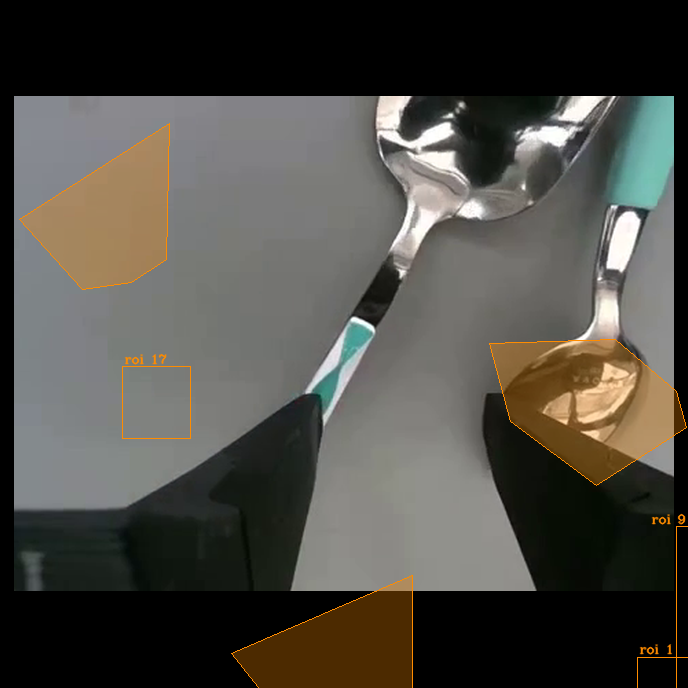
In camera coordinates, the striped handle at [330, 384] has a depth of 11.1cm.
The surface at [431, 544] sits 13.6cm from the camera.
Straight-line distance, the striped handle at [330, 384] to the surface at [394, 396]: 1.7cm.
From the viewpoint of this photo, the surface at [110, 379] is 11.3cm away.
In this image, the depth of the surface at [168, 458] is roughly 12.2cm.
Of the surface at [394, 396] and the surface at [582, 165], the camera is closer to the surface at [582, 165].
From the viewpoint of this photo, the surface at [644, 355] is 11.1cm away.
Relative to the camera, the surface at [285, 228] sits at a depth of 9.9cm.
